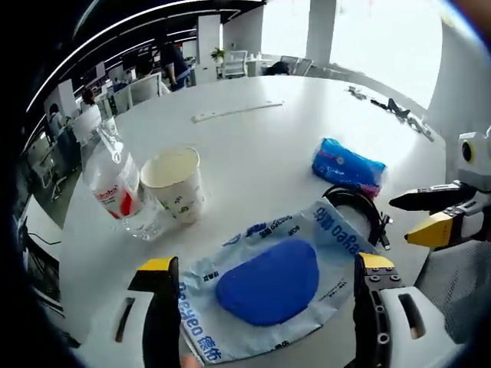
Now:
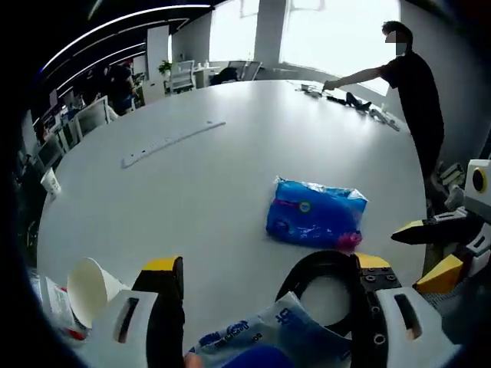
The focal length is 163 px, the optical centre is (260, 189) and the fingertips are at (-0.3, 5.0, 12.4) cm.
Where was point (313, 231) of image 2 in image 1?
[344, 178]
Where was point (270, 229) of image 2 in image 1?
[315, 168]
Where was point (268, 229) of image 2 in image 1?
[313, 168]
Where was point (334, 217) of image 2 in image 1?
[360, 171]
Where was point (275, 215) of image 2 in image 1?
[319, 161]
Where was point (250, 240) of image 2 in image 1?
[298, 175]
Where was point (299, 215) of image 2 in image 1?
[336, 165]
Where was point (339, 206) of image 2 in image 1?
[365, 165]
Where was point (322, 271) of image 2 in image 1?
[347, 200]
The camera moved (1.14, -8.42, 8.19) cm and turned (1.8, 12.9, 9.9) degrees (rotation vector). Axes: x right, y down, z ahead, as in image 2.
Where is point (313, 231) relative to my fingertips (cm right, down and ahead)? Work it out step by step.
Same point in image 1: (344, 178)
Lens distortion: too large to triangulate
Depth by eye ≈ 19.1 cm
Right of the camera ≈ 6.6 cm
Down from the camera ≈ 5.3 cm
Offset = (right, down, depth) − fingertips = (6.6, 5.3, 19.1) − (-0.3, 5.0, 12.4) = (6.9, 0.3, 6.7) cm
Between the fingers? no
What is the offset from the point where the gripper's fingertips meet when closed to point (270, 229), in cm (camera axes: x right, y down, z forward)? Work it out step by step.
Same point in image 1: (315, 168)
Lens distortion: small
Without the rotation = (315, 168) rotated by (-1.8, -12.9, -9.9) degrees = (273, 168)
Parallax in y = 168 − 229 = -61 px
Pixels from centre = 168 − 189 = -21 px
Depth = (focal length × move down − pixels from centre × move ahead) ÷ parallax = (163 × (-8.42) − (-21) × 8.19) ÷ (-61) = (-1372.46 − (-171.99)) ÷ (-61) = -1200.47 ÷ (-61) = 19.7 cm
Right of the camera ≈ 1.2 cm
Down from the camera ≈ 5.0 cm
Offset = (right, down, depth) − fingertips = (1.2, 5.0, 19.7) − (-0.3, 5.0, 12.4) = (1.5, 0.0, 7.3) cm
Between the fingers? no
